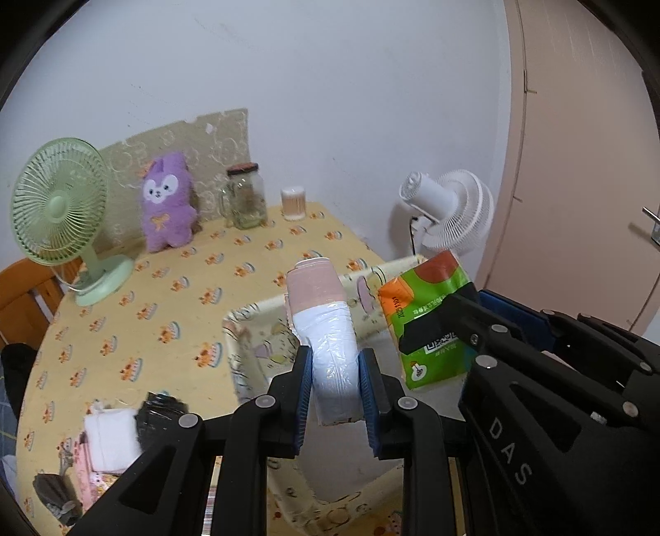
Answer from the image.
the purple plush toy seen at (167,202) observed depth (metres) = 0.440
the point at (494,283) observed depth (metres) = 1.119
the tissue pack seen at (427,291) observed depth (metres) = 0.141
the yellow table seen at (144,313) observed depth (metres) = 0.319
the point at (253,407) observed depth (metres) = 0.074
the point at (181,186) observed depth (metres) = 0.453
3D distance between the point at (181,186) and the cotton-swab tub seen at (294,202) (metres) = 0.264
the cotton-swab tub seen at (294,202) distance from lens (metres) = 0.549
